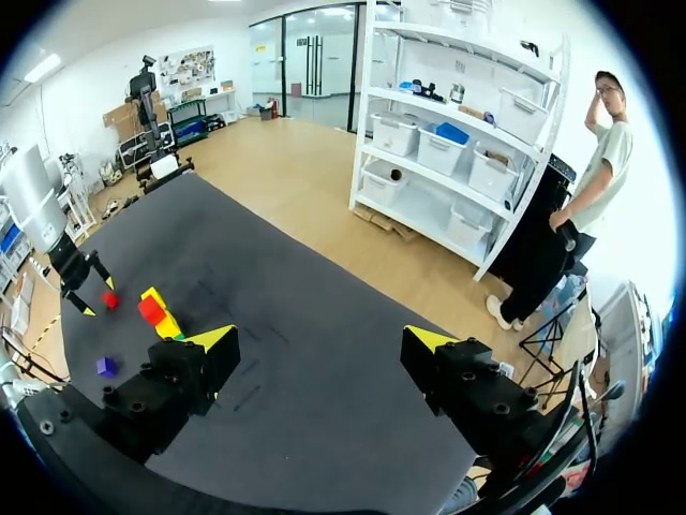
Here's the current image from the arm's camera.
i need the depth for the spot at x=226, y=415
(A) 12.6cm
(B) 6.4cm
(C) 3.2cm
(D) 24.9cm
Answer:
D
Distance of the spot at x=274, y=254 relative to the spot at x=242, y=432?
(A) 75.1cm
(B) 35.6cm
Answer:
B
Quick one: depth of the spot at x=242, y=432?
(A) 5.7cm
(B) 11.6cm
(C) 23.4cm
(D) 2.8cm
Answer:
C
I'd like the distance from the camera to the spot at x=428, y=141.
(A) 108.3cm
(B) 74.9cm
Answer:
A
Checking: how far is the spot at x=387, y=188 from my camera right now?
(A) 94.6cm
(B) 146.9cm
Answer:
B
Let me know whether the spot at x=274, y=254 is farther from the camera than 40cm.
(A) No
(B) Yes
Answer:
B
